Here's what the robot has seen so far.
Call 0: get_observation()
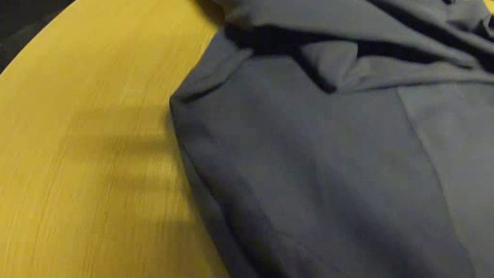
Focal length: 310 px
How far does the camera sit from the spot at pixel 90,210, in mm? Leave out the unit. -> 194
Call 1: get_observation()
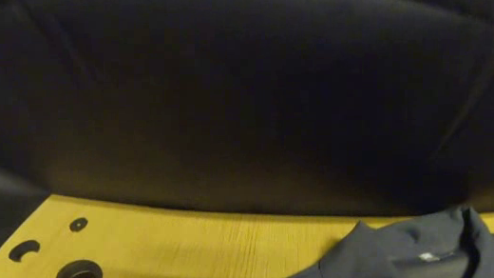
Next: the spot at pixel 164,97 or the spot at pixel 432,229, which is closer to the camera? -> spot at pixel 164,97
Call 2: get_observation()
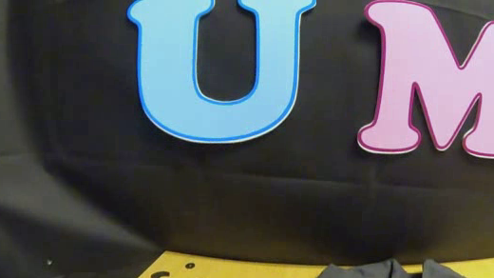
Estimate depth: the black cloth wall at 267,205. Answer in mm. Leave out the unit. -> 570
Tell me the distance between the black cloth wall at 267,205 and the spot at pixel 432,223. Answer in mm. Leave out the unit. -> 344
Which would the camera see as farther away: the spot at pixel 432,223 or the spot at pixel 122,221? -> spot at pixel 122,221
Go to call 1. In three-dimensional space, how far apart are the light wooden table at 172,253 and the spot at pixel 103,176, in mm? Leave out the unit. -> 109
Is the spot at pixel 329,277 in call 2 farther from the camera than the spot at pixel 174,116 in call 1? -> yes
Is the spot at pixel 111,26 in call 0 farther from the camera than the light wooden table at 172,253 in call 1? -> yes
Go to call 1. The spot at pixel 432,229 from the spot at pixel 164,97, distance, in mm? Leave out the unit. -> 281
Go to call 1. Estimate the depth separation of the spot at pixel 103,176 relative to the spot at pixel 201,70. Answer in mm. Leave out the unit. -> 85
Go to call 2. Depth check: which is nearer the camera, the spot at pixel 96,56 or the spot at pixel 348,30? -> spot at pixel 348,30
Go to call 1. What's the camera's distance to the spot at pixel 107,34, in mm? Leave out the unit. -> 170
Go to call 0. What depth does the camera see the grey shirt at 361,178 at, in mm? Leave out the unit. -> 191
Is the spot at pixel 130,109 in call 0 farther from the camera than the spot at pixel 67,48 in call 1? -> yes
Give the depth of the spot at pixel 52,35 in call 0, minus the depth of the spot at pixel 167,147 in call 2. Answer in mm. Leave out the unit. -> -190
